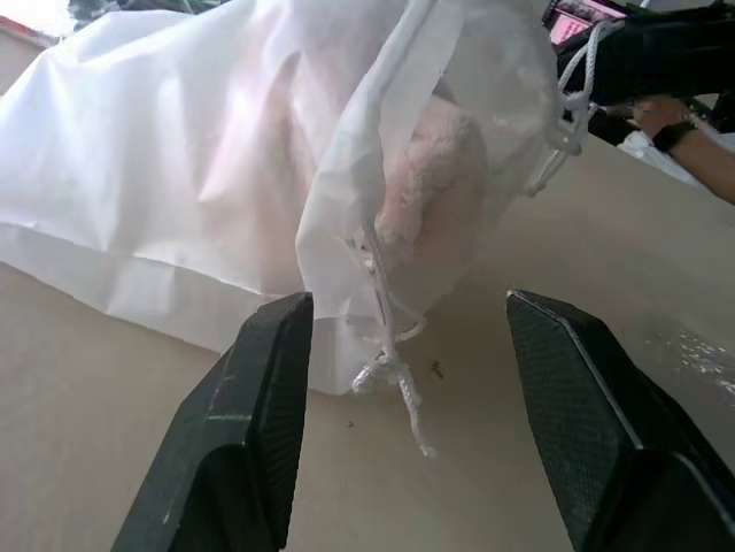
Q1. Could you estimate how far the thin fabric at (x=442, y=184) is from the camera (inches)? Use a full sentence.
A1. The thin fabric at (x=442, y=184) appears at a camera distance of 5 inches.

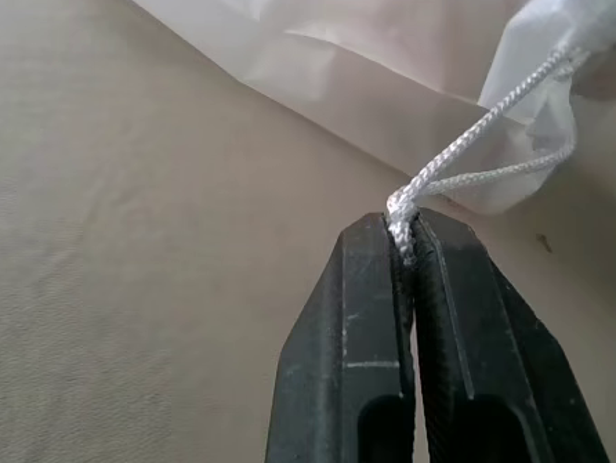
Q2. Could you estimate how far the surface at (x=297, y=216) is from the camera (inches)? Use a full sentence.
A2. The surface at (x=297, y=216) appears at a camera distance of 6 inches.

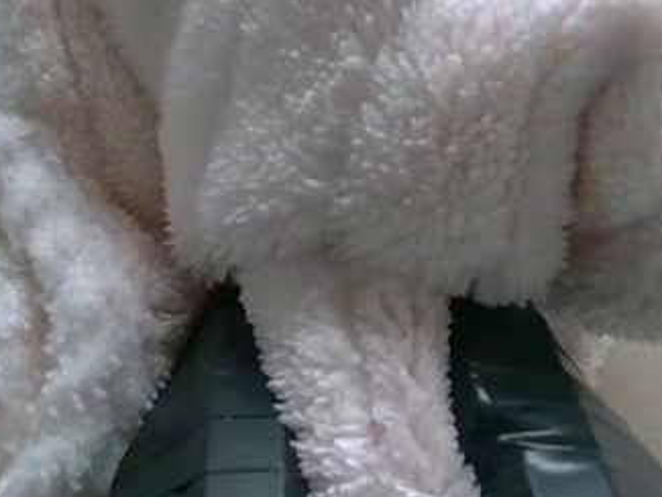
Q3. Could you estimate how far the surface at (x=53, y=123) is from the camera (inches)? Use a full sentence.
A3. The surface at (x=53, y=123) appears at a camera distance of 3 inches.

